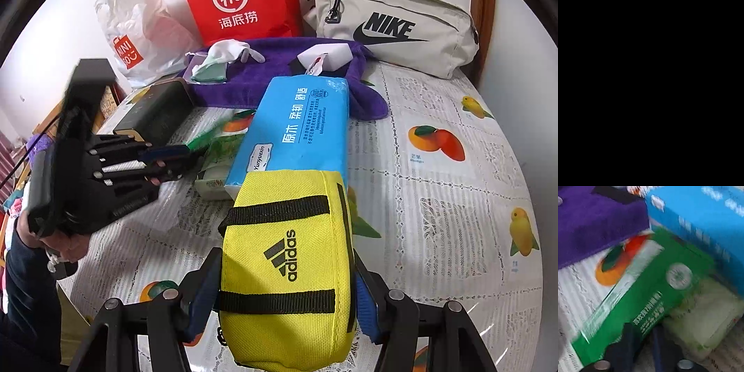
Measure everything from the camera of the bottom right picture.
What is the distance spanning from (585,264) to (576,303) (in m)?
0.05

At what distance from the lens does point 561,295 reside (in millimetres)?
177

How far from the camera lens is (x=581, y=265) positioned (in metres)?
0.20

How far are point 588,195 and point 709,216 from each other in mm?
222

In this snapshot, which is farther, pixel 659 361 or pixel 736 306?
pixel 736 306

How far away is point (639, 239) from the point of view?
0.21 m

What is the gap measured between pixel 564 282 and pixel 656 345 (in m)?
0.13

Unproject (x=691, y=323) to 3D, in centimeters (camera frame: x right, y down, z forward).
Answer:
(2.9, 3.1, 12.7)

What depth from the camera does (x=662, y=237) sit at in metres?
0.13

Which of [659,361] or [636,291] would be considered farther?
[636,291]

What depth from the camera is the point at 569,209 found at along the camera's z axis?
260mm

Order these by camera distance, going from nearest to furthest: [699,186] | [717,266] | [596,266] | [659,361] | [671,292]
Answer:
[659,361]
[671,292]
[717,266]
[699,186]
[596,266]

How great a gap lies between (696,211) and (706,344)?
0.10 meters

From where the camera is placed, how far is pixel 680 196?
0.16m

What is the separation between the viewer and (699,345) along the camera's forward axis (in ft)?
0.39

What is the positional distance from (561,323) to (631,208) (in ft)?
0.45

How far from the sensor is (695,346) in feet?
0.39

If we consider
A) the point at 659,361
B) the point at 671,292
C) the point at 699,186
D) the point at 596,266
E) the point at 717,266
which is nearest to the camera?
the point at 659,361

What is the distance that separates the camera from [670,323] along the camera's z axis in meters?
0.13

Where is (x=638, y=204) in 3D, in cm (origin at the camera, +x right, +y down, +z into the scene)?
(-1.3, -7.9, 18.9)

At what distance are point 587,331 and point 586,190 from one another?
10.03 inches

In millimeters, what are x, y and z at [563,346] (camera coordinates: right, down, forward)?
(-78, 61, 147)

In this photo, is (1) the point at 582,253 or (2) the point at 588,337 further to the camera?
(1) the point at 582,253
